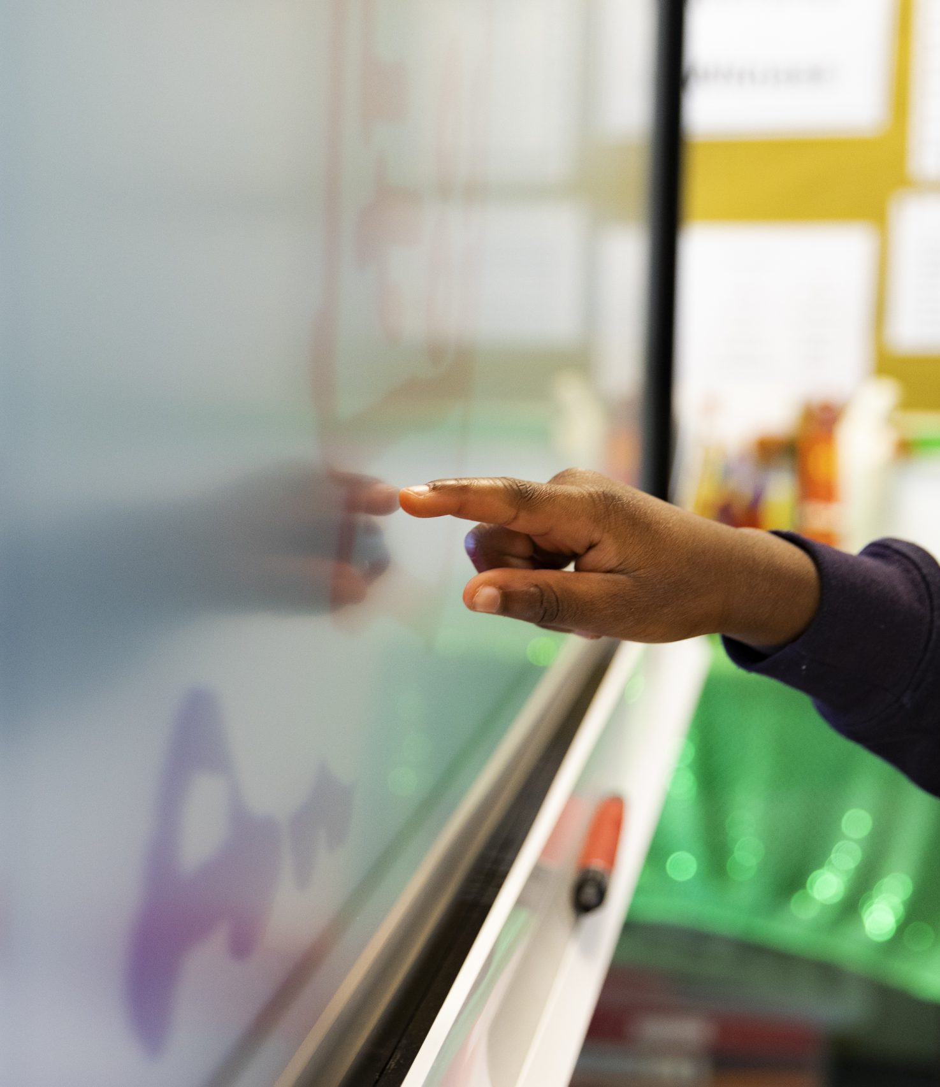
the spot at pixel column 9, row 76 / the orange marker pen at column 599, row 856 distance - 59.2 centimeters
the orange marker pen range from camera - 95.5 centimeters
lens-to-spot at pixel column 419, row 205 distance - 76.9 centimeters
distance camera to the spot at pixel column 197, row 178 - 59.2 centimeters
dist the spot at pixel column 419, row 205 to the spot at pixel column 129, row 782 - 32.7 centimeters
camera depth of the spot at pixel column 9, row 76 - 51.9 centimeters
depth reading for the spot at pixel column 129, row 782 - 57.4 centimeters
